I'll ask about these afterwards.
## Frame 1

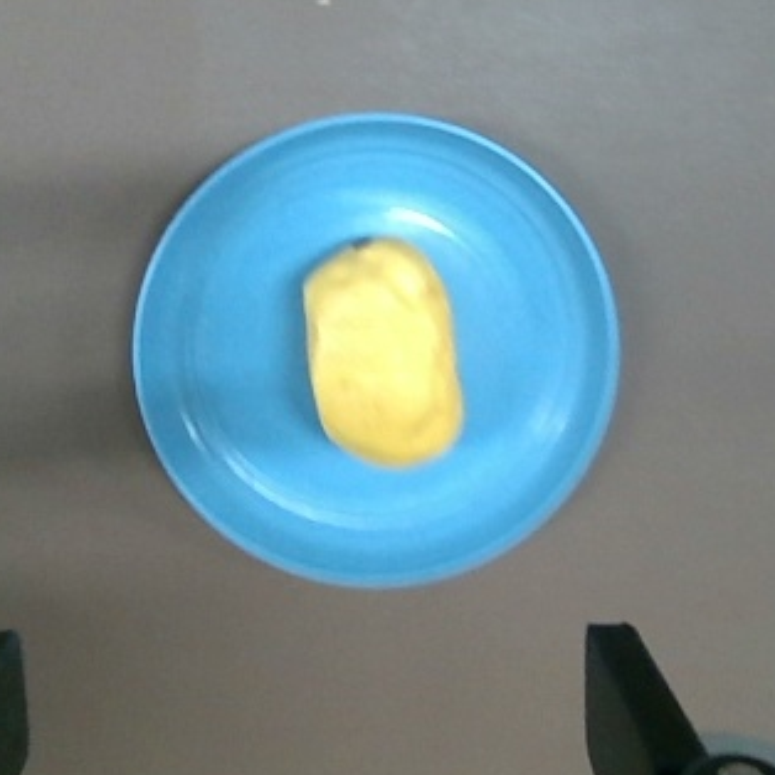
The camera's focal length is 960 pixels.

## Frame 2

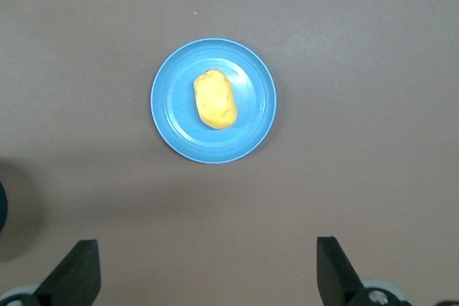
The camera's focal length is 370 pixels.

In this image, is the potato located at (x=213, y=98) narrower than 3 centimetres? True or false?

False

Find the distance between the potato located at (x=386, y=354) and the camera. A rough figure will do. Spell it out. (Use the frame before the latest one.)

Thirty-six centimetres

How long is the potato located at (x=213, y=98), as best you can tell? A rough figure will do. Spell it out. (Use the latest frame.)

Nine centimetres

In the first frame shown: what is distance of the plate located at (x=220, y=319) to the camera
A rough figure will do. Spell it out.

Forty centimetres

